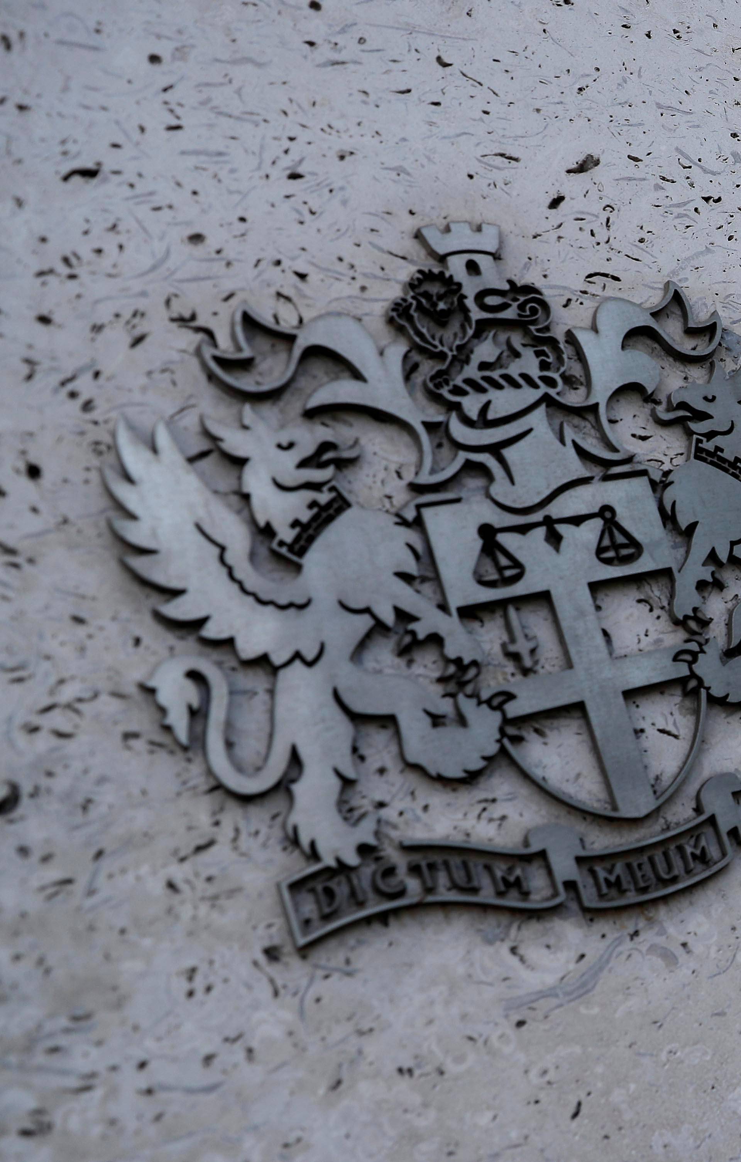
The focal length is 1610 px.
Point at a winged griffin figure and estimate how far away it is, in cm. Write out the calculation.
Location: (293, 617)
Opposite edges: (163, 422), (373, 845)
Apparent size = √((373 - 163)² + (845 - 422)²) = 472 px
Real size ≈ 41.0 cm
Distance from the camera = focal length · real size / apparent size = 1610 · 41.0 / 472 = 139.9 cm
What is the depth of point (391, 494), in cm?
149.3
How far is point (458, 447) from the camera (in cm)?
152.1
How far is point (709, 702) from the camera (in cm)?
155.3
